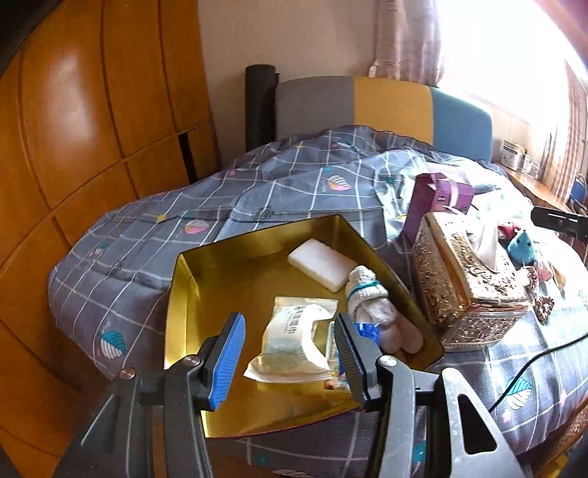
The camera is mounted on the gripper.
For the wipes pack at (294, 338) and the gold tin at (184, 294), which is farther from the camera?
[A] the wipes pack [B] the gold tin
B
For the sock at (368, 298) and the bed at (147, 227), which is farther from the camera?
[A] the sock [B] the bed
B
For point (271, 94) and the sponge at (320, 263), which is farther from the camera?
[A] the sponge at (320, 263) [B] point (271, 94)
B
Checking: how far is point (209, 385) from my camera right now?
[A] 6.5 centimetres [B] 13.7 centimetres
A
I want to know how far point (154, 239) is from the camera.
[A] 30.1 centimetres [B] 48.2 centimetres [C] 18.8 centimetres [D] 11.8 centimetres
B
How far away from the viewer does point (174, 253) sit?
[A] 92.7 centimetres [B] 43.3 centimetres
B
